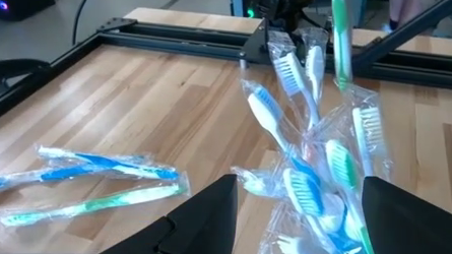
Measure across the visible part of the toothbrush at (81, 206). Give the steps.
Real size ≈ 19.7 cm
Edge pixels: (2, 222), (184, 187)
Size in pixels = √((184 - 2)² + (222 - 187)²) = 185 px
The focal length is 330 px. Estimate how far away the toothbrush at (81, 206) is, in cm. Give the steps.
Distance = focal length × real size / size in pixels = 330 × 19.7 / 185 = 35.1 cm
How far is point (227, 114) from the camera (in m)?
0.484
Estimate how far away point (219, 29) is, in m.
0.678
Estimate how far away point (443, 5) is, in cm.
43.8
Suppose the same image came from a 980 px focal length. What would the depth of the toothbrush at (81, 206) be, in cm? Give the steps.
Distance = focal length × real size / size in pixels = 980 × 19.7 / 185 = 104.4 cm
